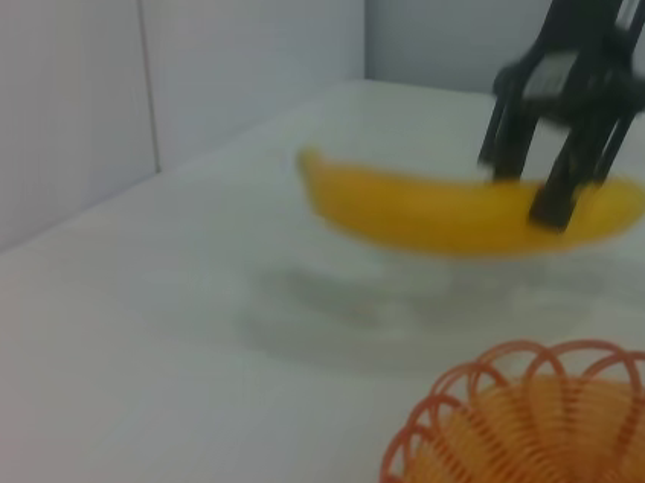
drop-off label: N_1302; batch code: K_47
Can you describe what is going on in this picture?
A dark gripper is holding a yellow banana above a white surface. A woven basket with a looped rim sits in the lower right corner, and pale walls or panels stand behind the surface.
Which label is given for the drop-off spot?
The drop-off label is N_1302.
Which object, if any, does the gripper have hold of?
A banana
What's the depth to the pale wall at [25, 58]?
574 mm
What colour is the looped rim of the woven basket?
Reddish-orange
